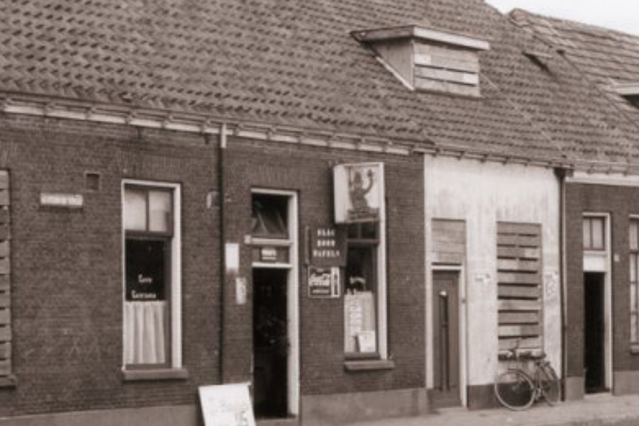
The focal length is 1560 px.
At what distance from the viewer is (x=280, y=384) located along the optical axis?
22.0 meters

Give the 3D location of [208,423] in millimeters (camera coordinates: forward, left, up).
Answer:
(20311, 1431, -2731)

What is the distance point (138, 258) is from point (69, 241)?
1.27m

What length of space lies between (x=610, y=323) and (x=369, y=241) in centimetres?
668

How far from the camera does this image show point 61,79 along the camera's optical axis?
761 inches

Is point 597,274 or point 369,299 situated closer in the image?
point 369,299

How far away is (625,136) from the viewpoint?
29097mm

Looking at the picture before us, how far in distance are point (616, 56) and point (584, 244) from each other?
24.6ft

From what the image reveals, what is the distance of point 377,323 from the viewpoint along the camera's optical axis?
76.2ft

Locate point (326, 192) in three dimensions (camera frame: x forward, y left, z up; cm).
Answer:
(2222, -11, 29)

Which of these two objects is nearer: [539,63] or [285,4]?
[285,4]

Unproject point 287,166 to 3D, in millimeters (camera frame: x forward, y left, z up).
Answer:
(21671, 438, 644)

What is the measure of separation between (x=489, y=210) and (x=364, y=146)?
328cm

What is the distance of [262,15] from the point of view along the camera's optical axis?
24254 mm

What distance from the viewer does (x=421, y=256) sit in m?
23.8

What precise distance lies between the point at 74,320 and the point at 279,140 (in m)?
4.15

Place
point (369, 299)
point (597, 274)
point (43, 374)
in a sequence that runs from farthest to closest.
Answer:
1. point (597, 274)
2. point (369, 299)
3. point (43, 374)

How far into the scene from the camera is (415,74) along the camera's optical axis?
2525 centimetres

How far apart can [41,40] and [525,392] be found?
10144 mm

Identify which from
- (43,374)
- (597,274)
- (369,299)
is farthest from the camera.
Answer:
(597,274)

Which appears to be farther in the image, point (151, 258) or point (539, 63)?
point (539, 63)

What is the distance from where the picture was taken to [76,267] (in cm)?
1914

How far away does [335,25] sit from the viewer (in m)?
25.5
